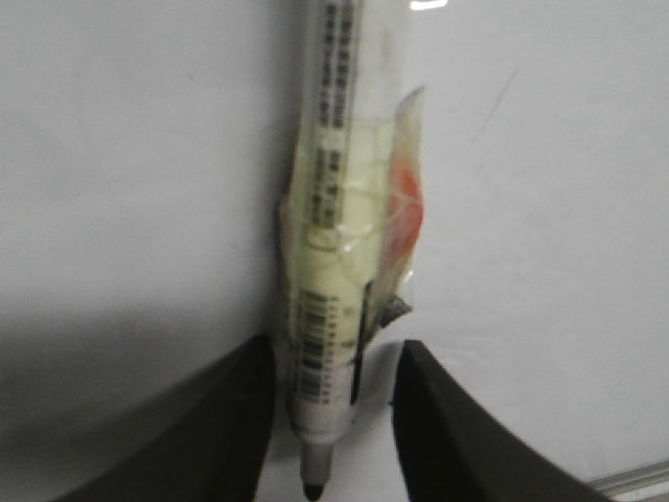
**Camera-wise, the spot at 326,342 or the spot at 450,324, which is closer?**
The spot at 326,342

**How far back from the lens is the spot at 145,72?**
3.6 inches

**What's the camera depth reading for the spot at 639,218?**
5.0 inches

